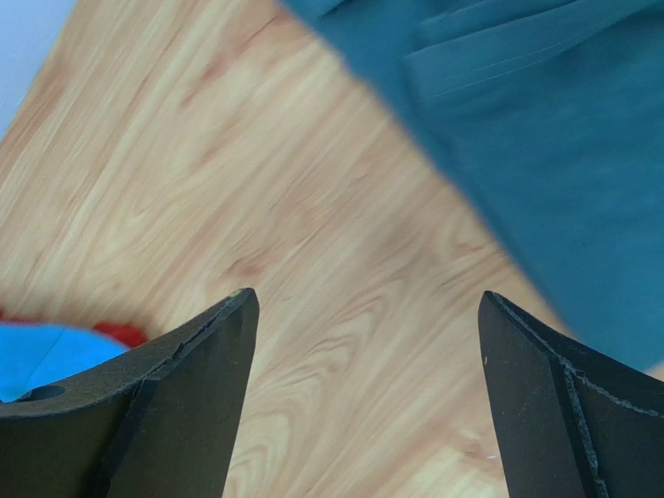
extra camera distance the spot at pixel [170, 112] compared to the spot at pixel [555, 425] (centimeters)	26
depth order the spot at pixel [131, 308] vs the spot at pixel [473, 220] - farther	spot at pixel [131, 308]
camera-to-spot at pixel [527, 119] distance (centimeters)	24
sensor-to-spot at pixel [424, 121] distance (centimeters)	27
distance from camera to the spot at pixel [479, 181] (centimeters)	25
